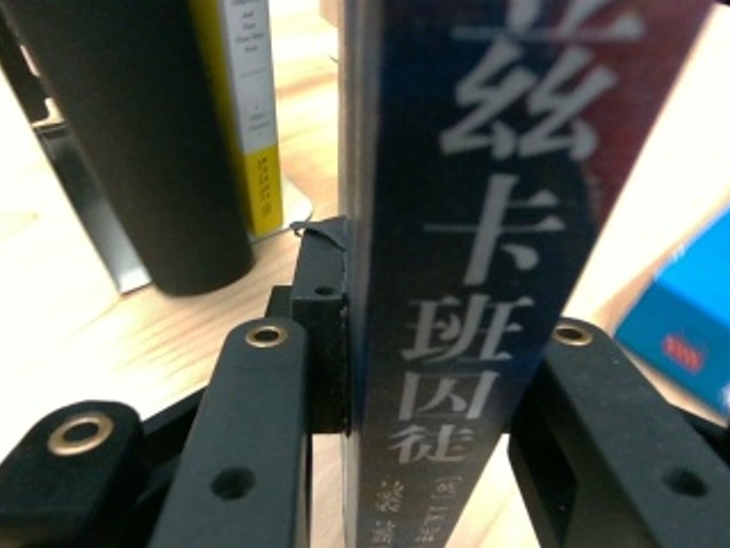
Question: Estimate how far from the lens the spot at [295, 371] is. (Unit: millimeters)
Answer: The depth is 68 mm.

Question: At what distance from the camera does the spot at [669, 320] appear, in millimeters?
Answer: Depth: 153 mm.

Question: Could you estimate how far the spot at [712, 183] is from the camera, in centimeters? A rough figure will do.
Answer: Depth: 24 cm.

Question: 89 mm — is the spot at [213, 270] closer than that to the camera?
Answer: no

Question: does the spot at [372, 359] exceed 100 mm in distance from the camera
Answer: no

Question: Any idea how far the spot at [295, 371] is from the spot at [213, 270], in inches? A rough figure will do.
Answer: Just about 4 in.

